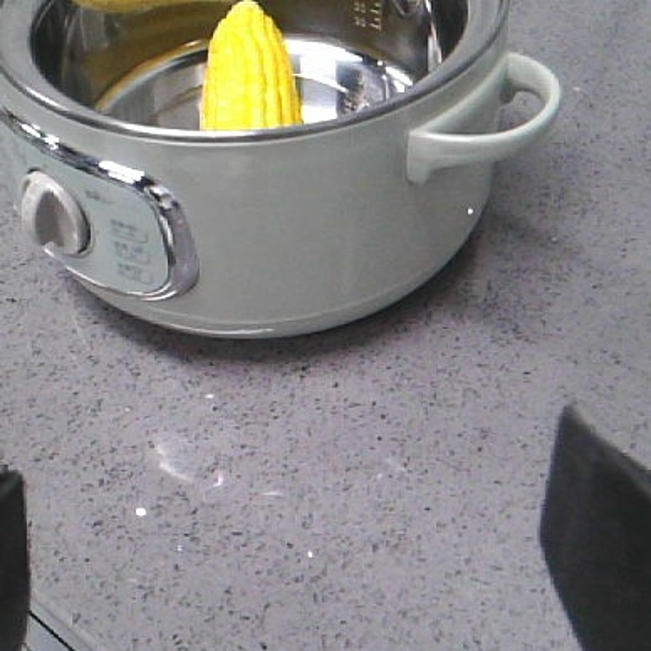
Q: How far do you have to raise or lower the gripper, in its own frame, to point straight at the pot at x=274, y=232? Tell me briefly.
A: Move the gripper 30 mm down.
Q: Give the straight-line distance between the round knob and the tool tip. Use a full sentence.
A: Measured at the fingertips, my distance to the round knob is 263 mm.
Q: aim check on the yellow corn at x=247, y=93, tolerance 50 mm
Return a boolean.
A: True
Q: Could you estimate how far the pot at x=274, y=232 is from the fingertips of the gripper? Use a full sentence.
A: The Euclidean distance from the gripper fingertips to the pot is 223 mm.
